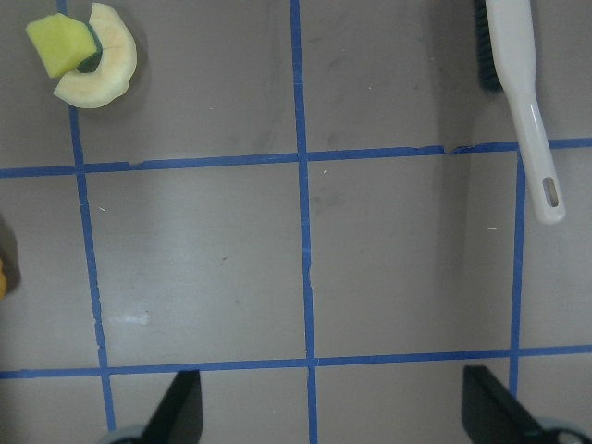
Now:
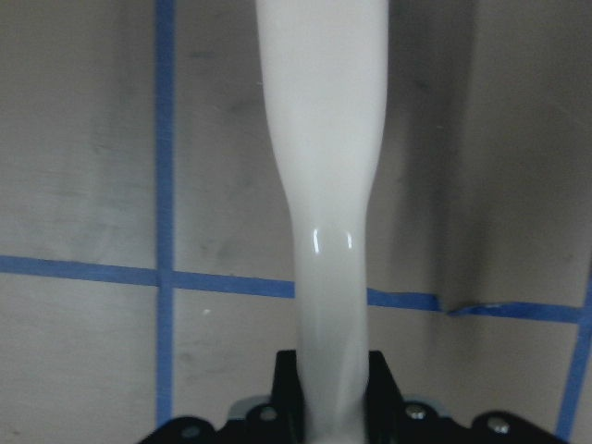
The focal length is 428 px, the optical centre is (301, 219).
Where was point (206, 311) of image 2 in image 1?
[325, 171]
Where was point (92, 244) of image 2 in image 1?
[264, 144]
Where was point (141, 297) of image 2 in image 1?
[290, 168]
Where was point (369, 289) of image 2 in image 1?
[407, 147]
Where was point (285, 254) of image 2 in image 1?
[362, 135]
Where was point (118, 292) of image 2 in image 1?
[279, 168]
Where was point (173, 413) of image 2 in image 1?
[311, 233]
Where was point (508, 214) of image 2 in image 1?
[471, 97]
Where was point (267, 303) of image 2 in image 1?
[355, 163]
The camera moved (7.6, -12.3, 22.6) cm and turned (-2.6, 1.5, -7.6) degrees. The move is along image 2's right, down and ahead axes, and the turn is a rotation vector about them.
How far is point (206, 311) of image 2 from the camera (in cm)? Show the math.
Same point in image 1: (325, 171)
Lens distortion: small
With the camera's turn undone = (325, 171) rotated by (2.6, -1.5, 7.6) degrees = (321, 154)
Shift in y = 154 - 311 = -157 px
Pixels from centre = 154 - 219 = -65 px
Depth = (focal length * move down - pixels from centre * move ahead) / shift = (428 * (-12.3) - (-65) * 22.6) / (-157) = (-5264.4 - (-1469)) / (-157) = -3795.4 / (-157) = 24.2 cm
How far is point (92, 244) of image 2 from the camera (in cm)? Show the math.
Same point in image 1: (264, 144)
Lens distortion: small
With the camera's turn undone = (264, 144) rotated by (2.6, -1.5, 7.6) degrees = (264, 119)
Shift in x = 264 - 92 = 172 px
Pixels from centre = 264 - 301 = -37 px
Depth = (focal length * move right - pixels from centre * move ahead) / shift = (428 * 7.6 - (-37) * 22.6) / 172 = (3252.8 - (-836.2)) / 172 = 4089 / 172 = 23.8 cm
